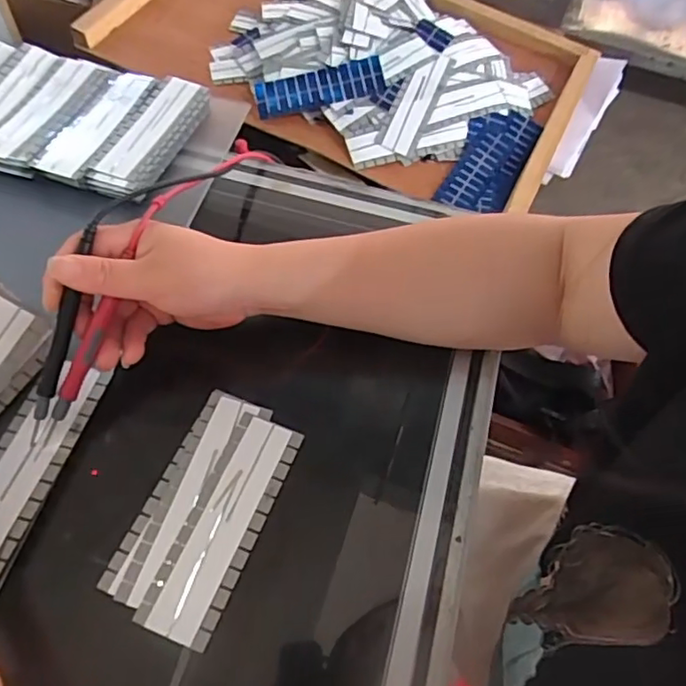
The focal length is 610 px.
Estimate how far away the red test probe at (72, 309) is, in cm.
34.6
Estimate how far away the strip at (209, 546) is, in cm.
33.4
